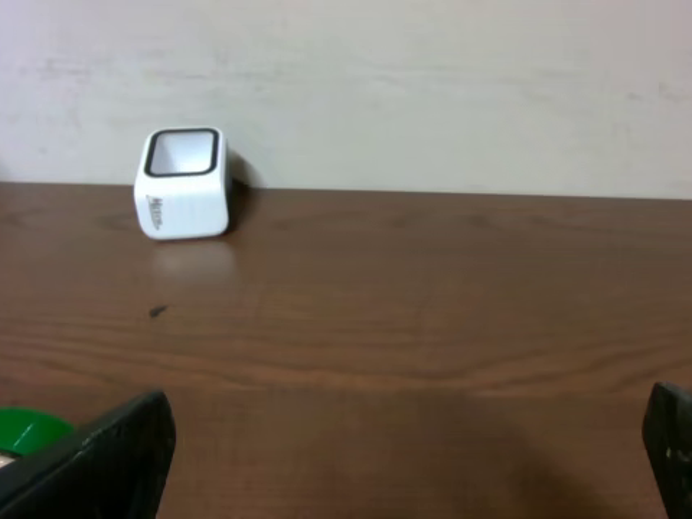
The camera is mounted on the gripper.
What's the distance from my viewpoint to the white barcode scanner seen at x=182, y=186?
I'd estimate 46.6 cm.

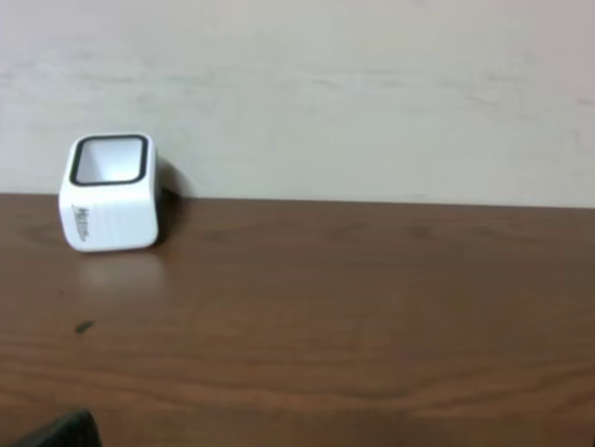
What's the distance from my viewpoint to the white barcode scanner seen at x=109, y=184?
I'd estimate 47.7 cm.

